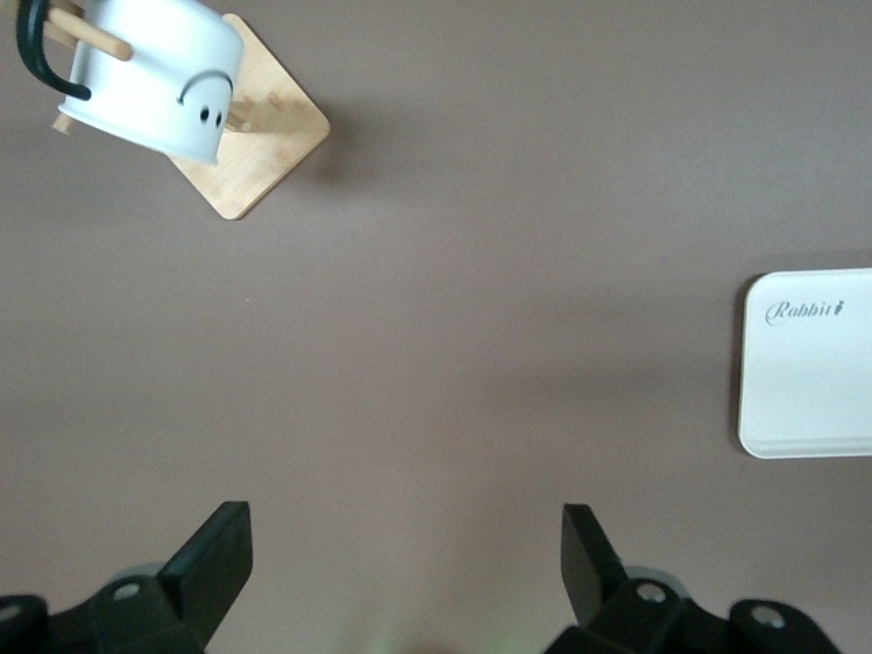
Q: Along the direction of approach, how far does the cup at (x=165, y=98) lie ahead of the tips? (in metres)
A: 0.164
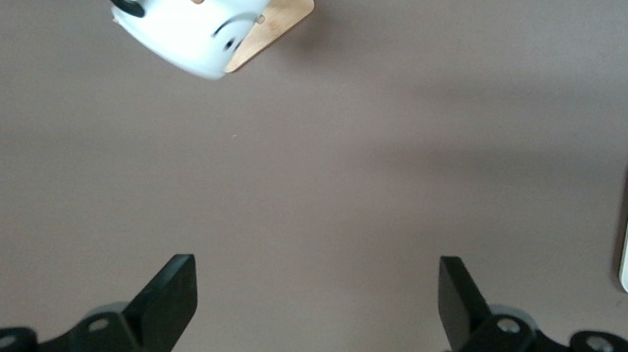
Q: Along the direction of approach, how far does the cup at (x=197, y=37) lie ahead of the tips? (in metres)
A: 0.132
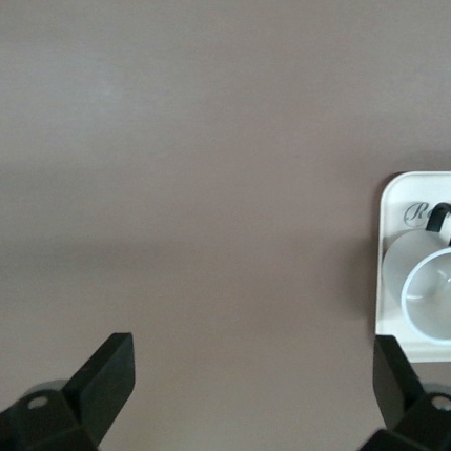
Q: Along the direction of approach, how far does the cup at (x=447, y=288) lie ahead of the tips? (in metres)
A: 0.282
